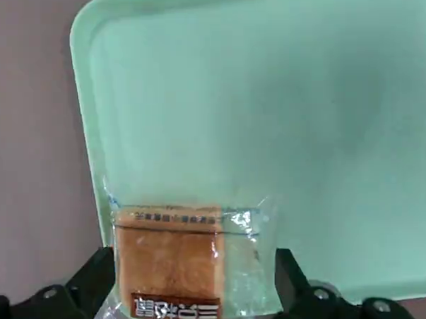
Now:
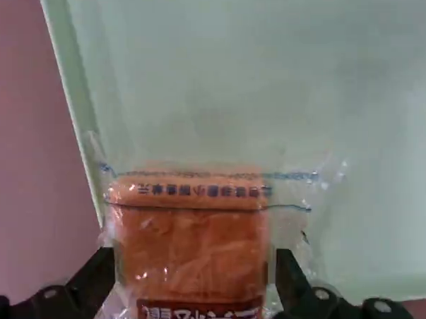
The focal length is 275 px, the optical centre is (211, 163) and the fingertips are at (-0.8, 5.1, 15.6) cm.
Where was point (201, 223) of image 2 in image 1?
[177, 241]
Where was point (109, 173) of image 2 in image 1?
[115, 204]
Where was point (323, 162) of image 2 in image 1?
[262, 201]
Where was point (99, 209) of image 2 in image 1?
[101, 219]
